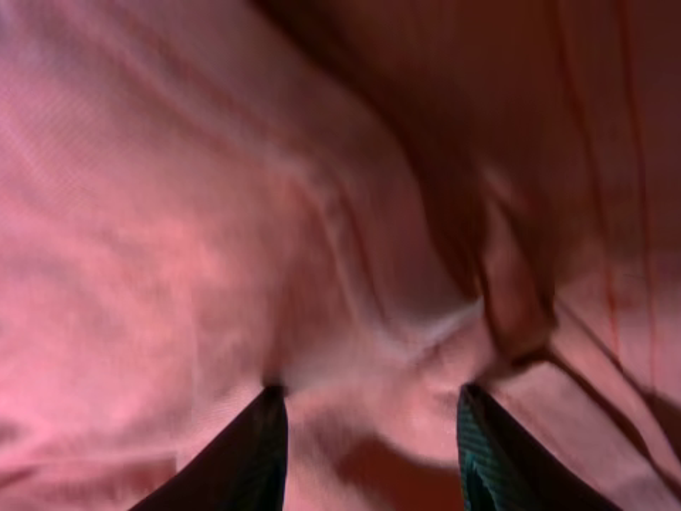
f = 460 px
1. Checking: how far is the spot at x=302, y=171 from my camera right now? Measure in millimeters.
It's about 72 millimeters away.
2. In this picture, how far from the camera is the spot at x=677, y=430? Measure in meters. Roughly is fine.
0.09 meters.
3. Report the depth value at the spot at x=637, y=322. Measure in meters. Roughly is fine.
0.08 meters, roughly.
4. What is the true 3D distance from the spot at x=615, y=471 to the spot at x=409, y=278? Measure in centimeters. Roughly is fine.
I'd say 7 centimeters.
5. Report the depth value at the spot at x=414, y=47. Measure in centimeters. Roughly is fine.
Depth: 6 centimeters.
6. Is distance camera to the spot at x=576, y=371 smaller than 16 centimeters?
Yes
